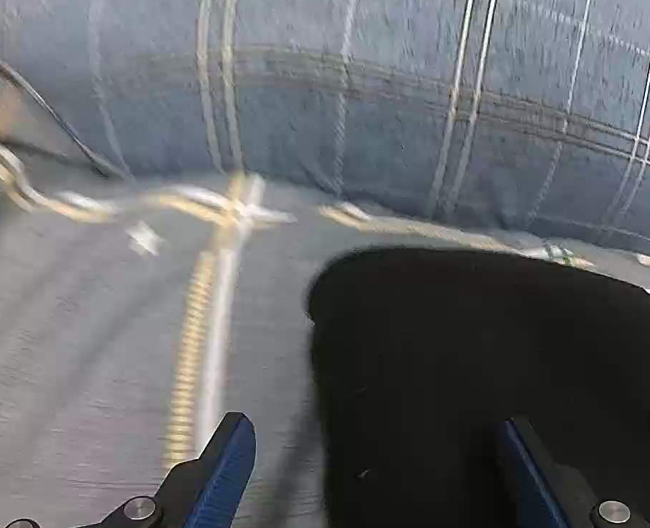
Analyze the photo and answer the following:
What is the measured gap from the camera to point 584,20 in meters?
0.238

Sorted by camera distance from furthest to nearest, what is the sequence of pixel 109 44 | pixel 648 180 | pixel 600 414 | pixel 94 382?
pixel 648 180, pixel 109 44, pixel 94 382, pixel 600 414

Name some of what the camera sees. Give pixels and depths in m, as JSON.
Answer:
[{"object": "grey bedsheet", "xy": [20, 351], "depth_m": 0.168}, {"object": "black pants", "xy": [486, 459], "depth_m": 0.104}]

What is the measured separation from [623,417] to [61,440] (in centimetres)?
21.3

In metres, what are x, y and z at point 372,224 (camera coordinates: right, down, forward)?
(0.030, -0.025, 0.283)

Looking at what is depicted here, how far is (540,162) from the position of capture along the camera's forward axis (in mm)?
291

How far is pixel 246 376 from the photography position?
7.05 inches

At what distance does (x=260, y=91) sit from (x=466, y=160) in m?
0.145

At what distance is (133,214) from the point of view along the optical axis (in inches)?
9.59

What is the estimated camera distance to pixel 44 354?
0.557 ft

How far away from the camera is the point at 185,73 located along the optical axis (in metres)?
0.250

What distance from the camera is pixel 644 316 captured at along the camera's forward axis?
0.152 meters

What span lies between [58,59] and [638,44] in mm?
407

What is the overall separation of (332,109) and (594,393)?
0.219 meters

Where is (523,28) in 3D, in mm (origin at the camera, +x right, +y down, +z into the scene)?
(124, -161, 243)

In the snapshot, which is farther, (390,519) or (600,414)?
(600,414)

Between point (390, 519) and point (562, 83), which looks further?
point (562, 83)

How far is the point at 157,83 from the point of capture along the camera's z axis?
251mm
